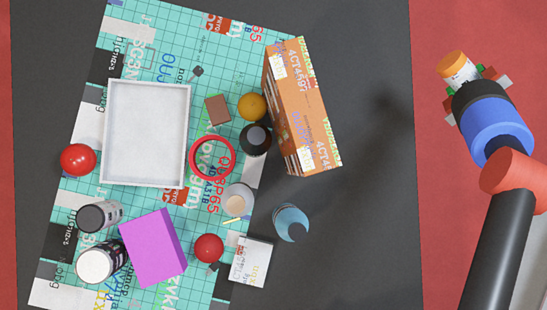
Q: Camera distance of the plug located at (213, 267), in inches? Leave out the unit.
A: 37.3
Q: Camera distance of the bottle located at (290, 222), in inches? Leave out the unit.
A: 30.5
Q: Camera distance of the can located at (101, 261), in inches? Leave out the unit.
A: 32.7
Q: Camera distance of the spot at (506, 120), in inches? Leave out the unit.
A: 22.4
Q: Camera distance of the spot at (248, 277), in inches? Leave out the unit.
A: 36.8
